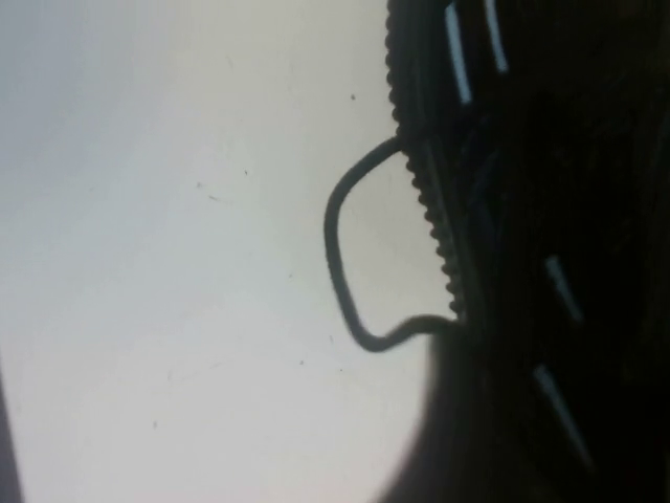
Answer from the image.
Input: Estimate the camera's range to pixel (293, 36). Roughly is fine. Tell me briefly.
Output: 17 inches or so.
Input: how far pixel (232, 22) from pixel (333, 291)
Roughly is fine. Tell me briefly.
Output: Roughly 8 inches.
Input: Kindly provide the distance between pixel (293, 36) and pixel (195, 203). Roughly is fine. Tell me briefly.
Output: It comes to 6 inches.
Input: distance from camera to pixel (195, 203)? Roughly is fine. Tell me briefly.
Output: Pixel (195, 203) sits about 15 inches away.
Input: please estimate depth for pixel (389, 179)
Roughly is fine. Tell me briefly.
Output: The camera is 17 inches from pixel (389, 179).
